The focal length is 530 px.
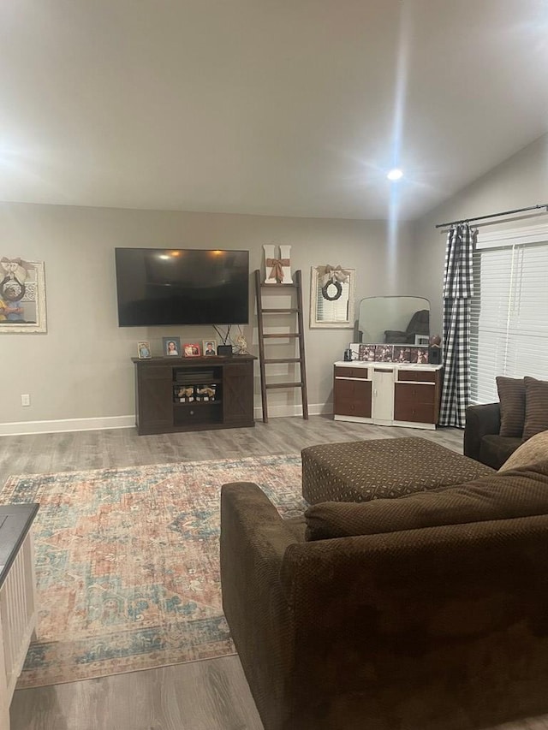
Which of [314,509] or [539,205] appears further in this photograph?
[539,205]

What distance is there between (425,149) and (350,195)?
106 cm

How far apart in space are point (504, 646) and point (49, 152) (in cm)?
449

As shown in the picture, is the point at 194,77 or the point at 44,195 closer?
the point at 194,77

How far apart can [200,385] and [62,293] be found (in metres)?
1.67

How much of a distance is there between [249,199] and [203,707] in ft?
15.4

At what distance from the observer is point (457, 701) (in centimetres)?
159

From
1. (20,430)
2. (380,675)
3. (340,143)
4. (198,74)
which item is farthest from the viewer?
(20,430)

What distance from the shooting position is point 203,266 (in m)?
5.58

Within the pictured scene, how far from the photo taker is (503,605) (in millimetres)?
1521

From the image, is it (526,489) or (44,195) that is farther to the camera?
(44,195)

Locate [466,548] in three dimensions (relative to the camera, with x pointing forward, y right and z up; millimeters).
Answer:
(1435, 517, -492)

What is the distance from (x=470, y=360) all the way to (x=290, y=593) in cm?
481

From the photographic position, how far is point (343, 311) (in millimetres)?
6336

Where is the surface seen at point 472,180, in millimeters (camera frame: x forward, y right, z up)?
(5301, 1968, 1836)

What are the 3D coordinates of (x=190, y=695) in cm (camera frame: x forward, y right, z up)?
(189, -30, -117)

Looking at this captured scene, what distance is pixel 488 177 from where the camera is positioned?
5141mm

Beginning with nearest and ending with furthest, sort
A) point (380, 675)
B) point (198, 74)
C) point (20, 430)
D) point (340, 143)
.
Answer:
point (380, 675) → point (198, 74) → point (340, 143) → point (20, 430)

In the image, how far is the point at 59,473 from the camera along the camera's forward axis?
164 inches

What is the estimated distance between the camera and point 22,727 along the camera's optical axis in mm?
1741

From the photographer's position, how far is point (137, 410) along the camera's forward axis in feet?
18.0

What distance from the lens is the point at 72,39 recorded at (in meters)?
3.08

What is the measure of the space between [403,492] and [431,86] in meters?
2.86
